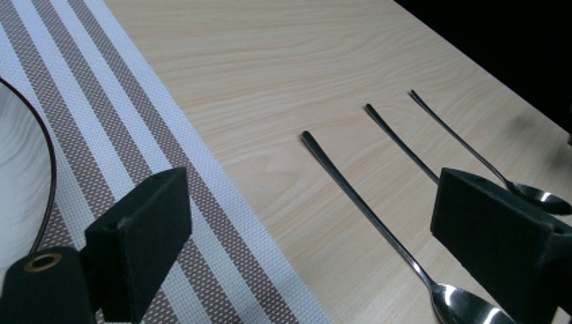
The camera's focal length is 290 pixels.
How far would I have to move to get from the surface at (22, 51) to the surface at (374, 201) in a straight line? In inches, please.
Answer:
Roughly 10.0 in.
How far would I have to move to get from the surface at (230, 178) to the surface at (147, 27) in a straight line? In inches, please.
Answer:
Roughly 6.4 in.
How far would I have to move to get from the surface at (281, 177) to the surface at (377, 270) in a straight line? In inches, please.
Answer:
Roughly 3.3 in.
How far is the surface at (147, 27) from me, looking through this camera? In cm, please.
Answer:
24.6 cm from the camera.
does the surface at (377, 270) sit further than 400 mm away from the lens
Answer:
no
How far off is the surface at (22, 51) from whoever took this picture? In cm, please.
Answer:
The depth is 18.7 cm.
